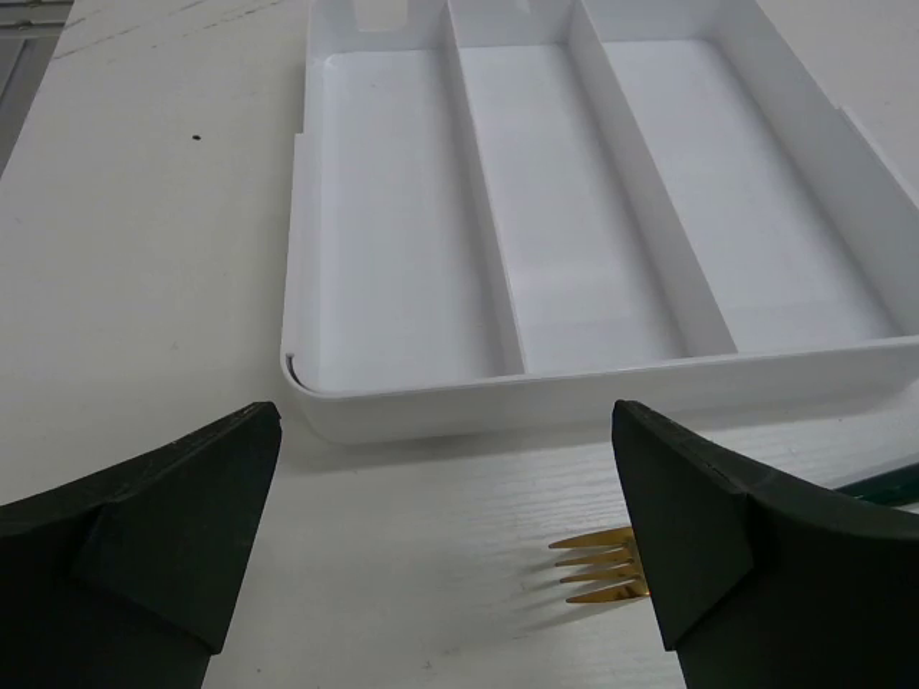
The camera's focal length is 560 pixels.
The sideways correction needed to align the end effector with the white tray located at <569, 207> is 0.059 m to the right.
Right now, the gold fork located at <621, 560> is 0.093 m from the gripper tips.
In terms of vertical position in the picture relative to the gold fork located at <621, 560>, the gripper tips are further up.
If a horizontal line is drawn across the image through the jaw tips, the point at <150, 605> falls below it.
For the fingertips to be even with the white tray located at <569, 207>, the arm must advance 0.149 m.
